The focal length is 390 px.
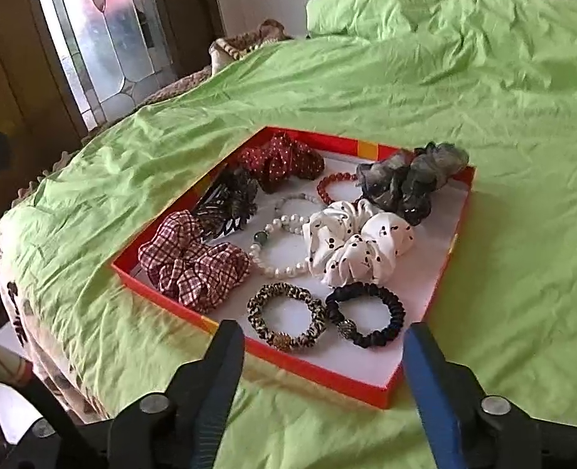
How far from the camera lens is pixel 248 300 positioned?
0.990ft

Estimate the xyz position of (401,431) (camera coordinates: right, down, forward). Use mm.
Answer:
(65, 118, 200)

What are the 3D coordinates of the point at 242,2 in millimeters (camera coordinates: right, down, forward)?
(-179, -815, 1176)

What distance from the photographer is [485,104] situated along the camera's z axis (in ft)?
1.67

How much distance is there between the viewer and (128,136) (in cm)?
57.6

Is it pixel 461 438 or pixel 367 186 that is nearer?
pixel 461 438

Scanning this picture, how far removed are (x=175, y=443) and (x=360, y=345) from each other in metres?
0.20

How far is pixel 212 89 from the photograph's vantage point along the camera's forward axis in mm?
687

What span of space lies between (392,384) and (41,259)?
0.41m

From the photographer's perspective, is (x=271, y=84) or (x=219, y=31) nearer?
(x=271, y=84)

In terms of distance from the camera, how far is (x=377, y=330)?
0.26 metres

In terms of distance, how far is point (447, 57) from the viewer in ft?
1.86

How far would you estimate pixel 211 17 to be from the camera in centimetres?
116.5

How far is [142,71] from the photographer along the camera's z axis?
1.07 meters

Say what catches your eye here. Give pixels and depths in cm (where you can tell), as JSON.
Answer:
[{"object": "pearl bracelet", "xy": [283, 246]}, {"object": "white dotted scrunchie", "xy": [358, 239], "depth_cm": 28.4}, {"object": "red bead bracelet", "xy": [339, 186]}, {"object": "leopard hair tie", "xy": [286, 315]}, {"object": "black hair tie", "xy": [367, 315]}, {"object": "red dotted scrunchie", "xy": [283, 161], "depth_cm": 39.4}]

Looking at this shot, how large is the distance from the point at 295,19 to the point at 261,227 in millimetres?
1011

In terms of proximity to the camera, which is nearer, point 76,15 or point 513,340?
point 513,340

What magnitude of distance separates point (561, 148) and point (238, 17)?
3.885 feet
